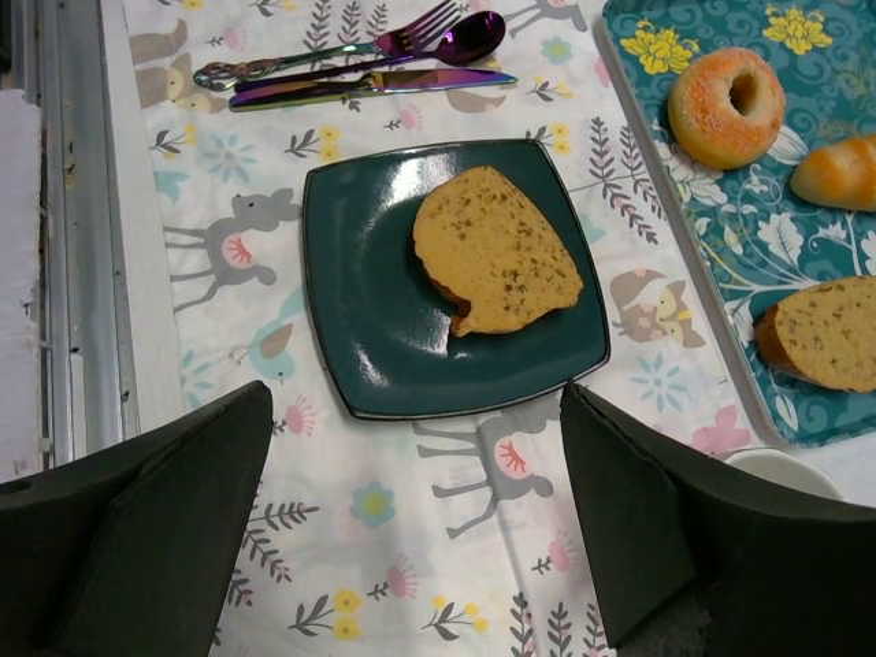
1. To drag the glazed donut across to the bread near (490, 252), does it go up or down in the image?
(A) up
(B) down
(B) down
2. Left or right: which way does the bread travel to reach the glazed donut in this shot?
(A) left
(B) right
(B) right
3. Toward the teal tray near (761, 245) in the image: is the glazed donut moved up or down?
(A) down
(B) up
(A) down
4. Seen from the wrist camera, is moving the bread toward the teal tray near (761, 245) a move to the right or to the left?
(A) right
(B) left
(A) right
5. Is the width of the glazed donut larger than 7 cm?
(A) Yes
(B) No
(A) Yes
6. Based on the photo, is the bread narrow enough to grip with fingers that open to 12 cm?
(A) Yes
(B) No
(A) Yes
